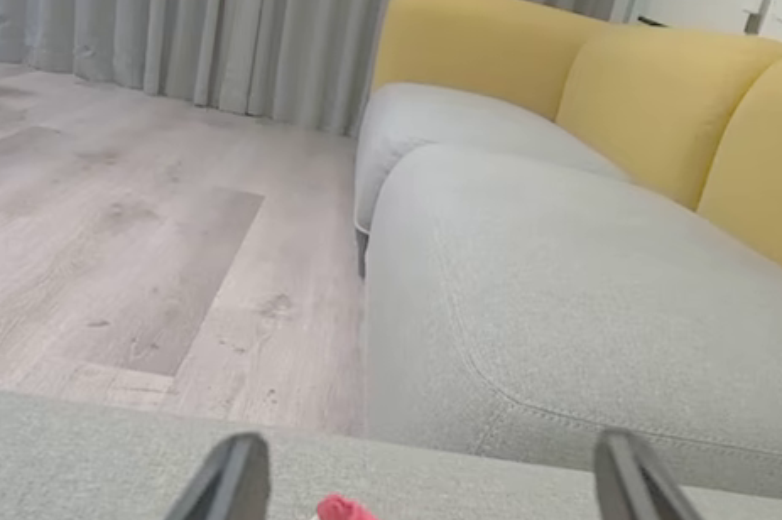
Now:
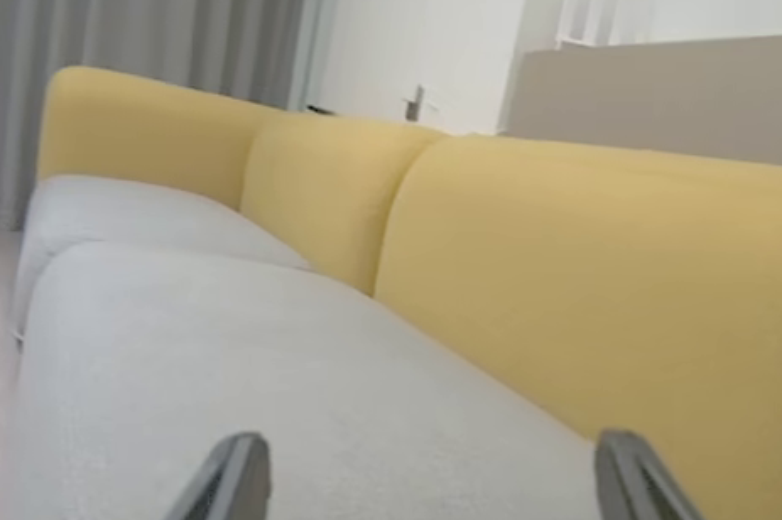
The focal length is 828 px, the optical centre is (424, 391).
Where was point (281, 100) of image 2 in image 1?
[605, 11]
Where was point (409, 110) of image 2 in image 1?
[750, 22]
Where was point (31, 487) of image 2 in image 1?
[423, 342]
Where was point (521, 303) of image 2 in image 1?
out of view
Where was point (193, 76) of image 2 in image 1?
out of view
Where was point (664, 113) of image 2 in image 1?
out of view
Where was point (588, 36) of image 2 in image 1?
out of view
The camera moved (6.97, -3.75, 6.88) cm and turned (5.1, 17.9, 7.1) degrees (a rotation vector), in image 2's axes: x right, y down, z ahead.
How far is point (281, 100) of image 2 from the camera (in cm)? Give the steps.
Match in image 1: (605, 11)
Lens distortion: small
Without the rotation = (605, 11) rotated by (-5.1, -17.9, -7.1) degrees = (300, 98)
Disparity in x = 300 - 281 = 19 px
Pixels from centre = 300 - 424 = -124 px
Depth = (focal length · move right - pixels from centre · move ahead) / disparity = (828 · 6.97 - (-124) · 6.88) / 19 = (5771.16 - (-853.12)) / 19 = 6624.28 / 19 = 348.6 cm
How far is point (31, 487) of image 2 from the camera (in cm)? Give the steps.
Match in image 1: (423, 342)
Lens distortion: small
Without the rotation = (423, 342) rotated by (-5.1, -17.9, -7.1) degrees = (154, 433)
Disparity in x = 154 - 31 = 123 px
Pixels from centre = 154 - 424 = -270 px
Depth = (focal length · move right - pixels from centre · move ahead) / disparity = (828 · 6.97 - (-270) · 6.88) / 123 = (5771.16 - (-1857.6)) / 123 = 7628.76 / 123 = 62.0 cm
